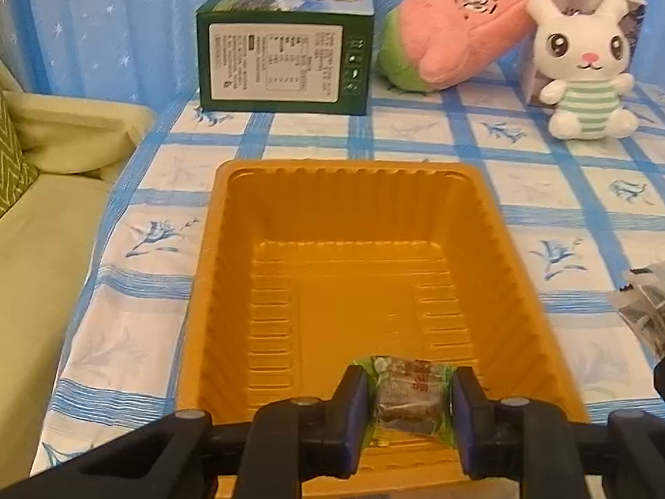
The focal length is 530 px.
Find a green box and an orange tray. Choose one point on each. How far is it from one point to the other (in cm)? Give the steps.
Green box: at (279, 39), depth ≈ 54.3 cm
Orange tray: at (326, 264), depth ≈ 42.0 cm
Gap in the image plane ≈ 26.1 cm
Depth gap = 54.3 - 42.0 = 12.3 cm
Total distance = √(gap in the image plane² + depth gap²) = √(26.1² + 12.3²) = 28.9 cm
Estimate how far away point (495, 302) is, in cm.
36.0
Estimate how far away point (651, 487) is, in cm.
6.7
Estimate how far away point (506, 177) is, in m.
0.551
